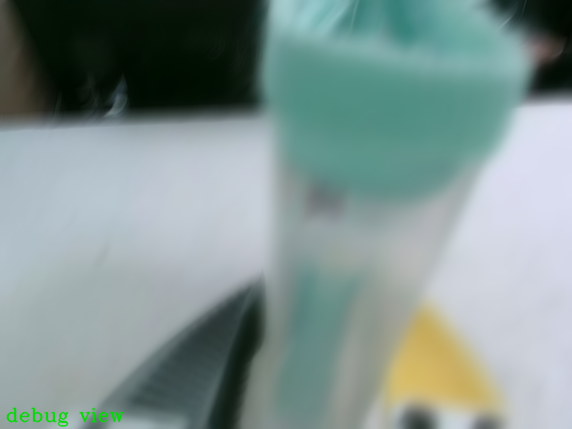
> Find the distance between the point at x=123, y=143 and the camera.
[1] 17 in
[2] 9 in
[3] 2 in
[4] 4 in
1
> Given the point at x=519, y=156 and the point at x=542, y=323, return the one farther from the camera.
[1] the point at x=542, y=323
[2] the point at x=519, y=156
2
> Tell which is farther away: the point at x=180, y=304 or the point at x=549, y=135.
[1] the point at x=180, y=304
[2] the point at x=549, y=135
2
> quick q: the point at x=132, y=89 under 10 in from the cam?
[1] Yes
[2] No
2
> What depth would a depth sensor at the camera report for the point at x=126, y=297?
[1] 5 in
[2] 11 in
2
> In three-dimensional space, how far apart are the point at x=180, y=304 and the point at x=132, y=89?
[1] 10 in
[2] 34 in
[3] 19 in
3
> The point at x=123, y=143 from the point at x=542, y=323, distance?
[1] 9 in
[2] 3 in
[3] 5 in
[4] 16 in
4
